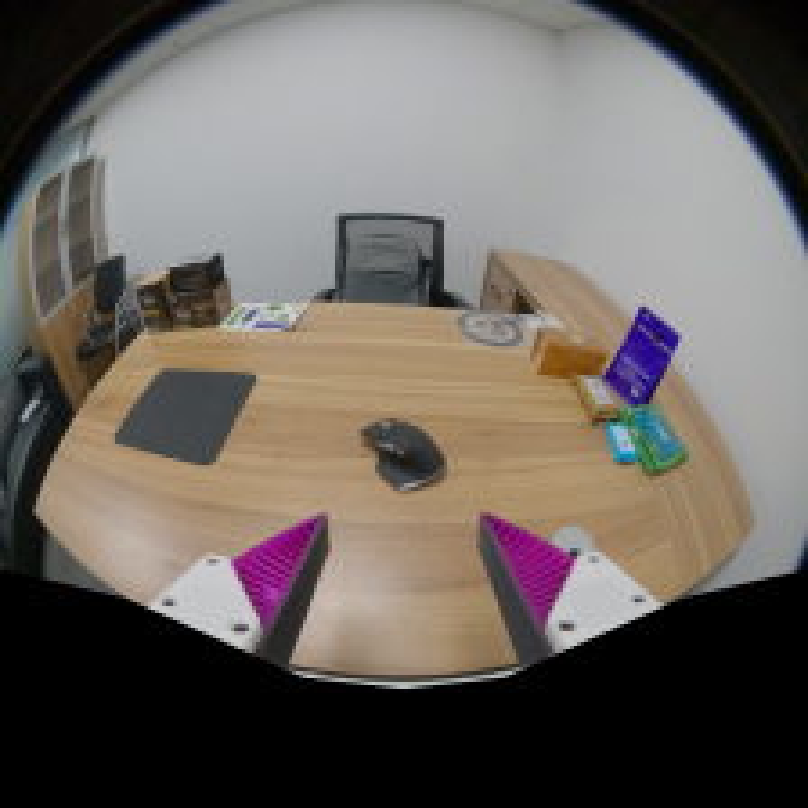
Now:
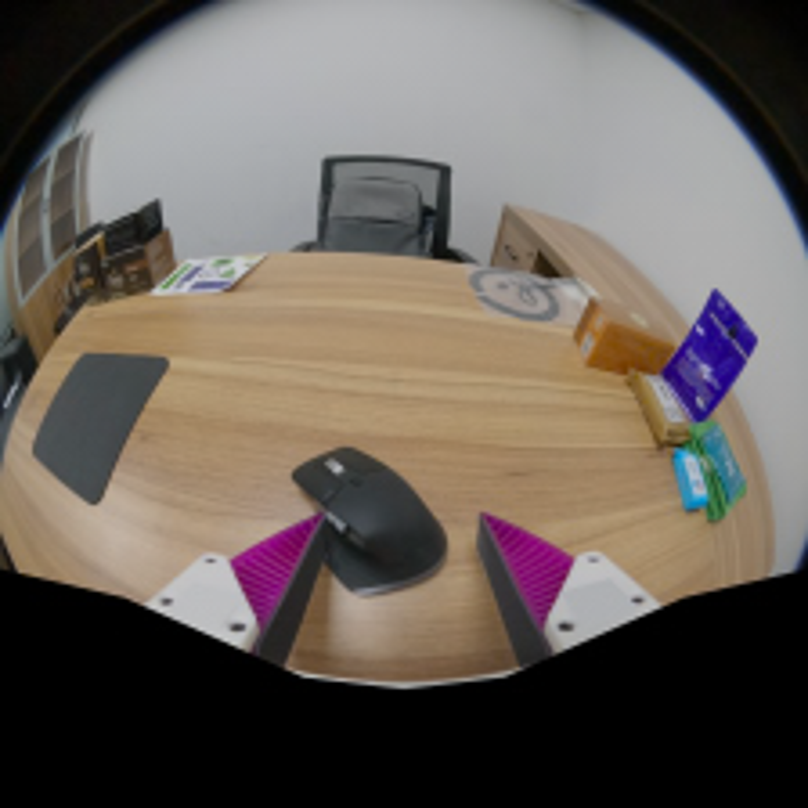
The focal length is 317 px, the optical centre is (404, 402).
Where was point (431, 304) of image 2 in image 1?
[431, 340]
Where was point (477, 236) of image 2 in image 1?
[468, 279]
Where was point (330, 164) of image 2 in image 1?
[343, 221]
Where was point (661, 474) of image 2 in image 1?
[594, 438]
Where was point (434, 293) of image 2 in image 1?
[433, 333]
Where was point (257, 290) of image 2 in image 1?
[310, 331]
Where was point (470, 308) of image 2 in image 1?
[457, 341]
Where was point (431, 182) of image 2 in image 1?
[427, 236]
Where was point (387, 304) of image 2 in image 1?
[402, 341]
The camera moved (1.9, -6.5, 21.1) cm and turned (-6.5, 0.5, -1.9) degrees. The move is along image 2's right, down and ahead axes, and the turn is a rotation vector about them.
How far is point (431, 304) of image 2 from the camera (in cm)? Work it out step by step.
Match in image 1: (431, 340)
Lens distortion: small
With the camera's turn undone = (431, 340) rotated by (6.5, -0.5, 1.9) degrees = (432, 303)
Disparity in x = 432 - 431 = 1 px, too small to triangulate
Estimated depth ≈ 42.4 cm
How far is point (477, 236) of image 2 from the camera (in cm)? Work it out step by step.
Match in image 1: (468, 279)
Lens distortion: too large to triangulate
Estimated depth ≈ 149.1 cm
